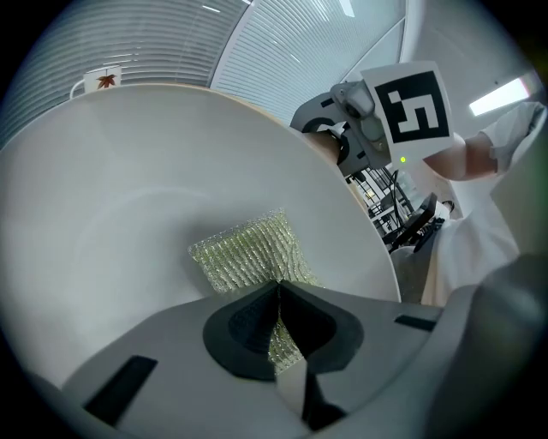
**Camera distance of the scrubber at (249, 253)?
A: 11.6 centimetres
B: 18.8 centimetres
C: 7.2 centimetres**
A

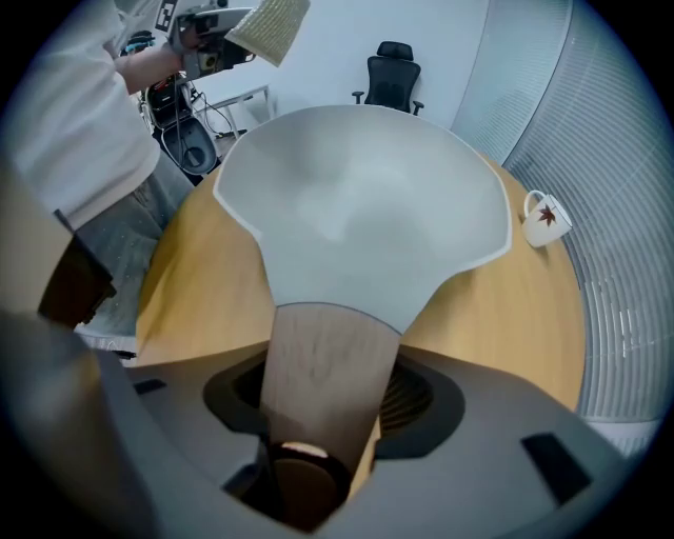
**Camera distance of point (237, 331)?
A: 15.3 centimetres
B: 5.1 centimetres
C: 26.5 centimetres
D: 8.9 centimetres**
A

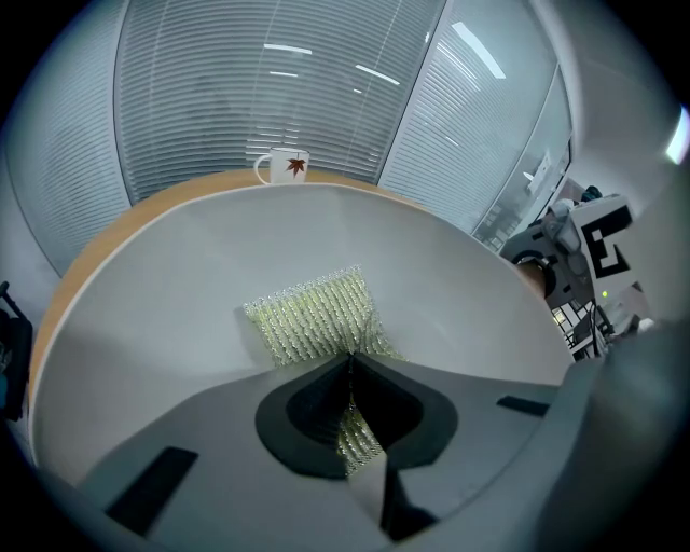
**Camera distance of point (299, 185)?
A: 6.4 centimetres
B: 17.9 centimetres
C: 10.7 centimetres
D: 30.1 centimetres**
C

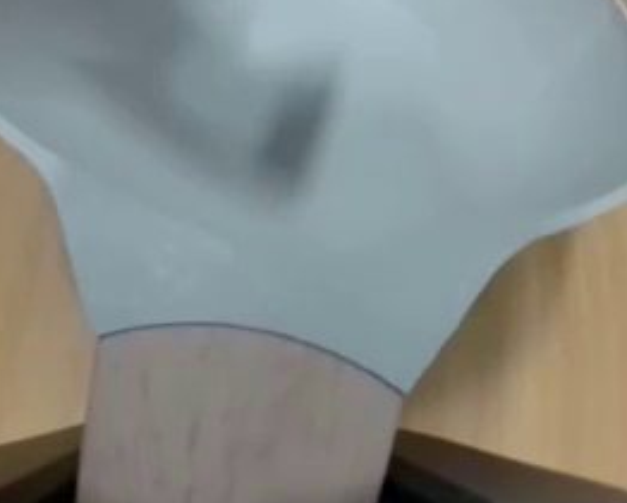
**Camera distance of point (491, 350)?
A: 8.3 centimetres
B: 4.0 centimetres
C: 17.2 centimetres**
C

